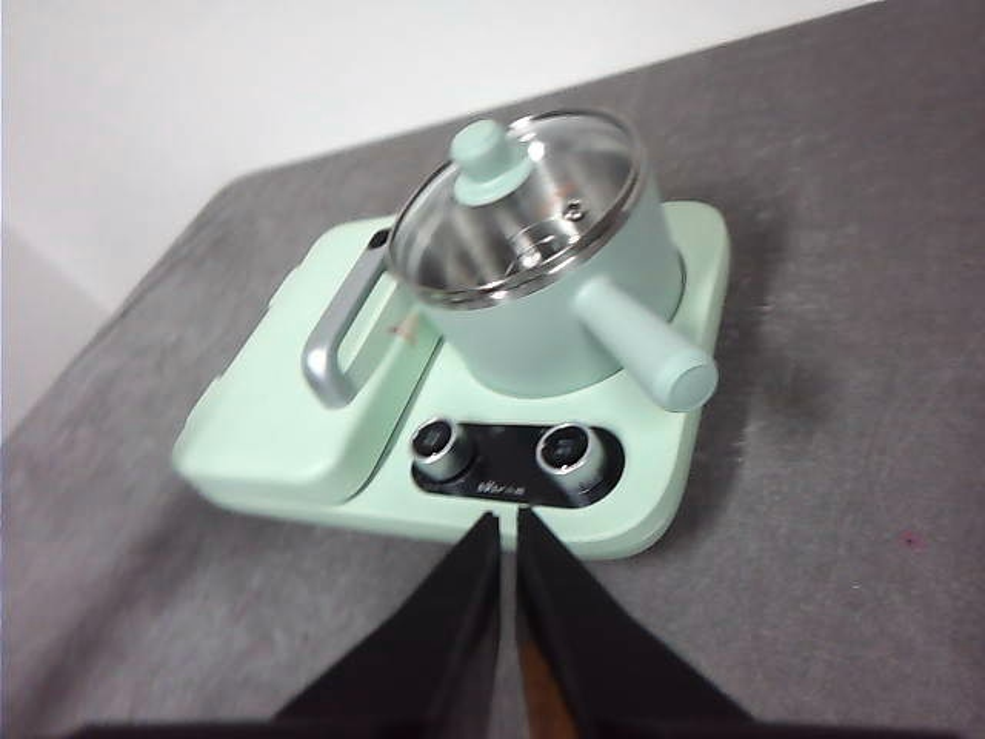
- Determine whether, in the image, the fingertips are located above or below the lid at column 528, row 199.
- The fingertips appear below the lid at column 528, row 199 in the image.
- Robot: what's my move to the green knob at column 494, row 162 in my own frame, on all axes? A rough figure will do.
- It's 1 centimetre left, 4 centimetres up and 28 centimetres forward.
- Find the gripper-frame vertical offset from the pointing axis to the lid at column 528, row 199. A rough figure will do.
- Shift 2 centimetres up to line up.
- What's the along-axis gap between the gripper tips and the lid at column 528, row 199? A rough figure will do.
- About 28 centimetres.
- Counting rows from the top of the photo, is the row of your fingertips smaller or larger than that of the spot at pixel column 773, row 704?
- The row number is smaller for the fingertips.
